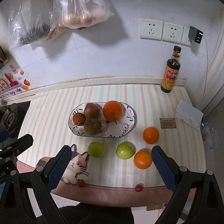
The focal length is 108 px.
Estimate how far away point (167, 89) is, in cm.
45.7
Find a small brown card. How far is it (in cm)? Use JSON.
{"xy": [167, 123], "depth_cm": 40.2}
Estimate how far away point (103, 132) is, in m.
0.406
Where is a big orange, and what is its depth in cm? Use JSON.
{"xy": [112, 110], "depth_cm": 37.6}
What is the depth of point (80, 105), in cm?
46.5
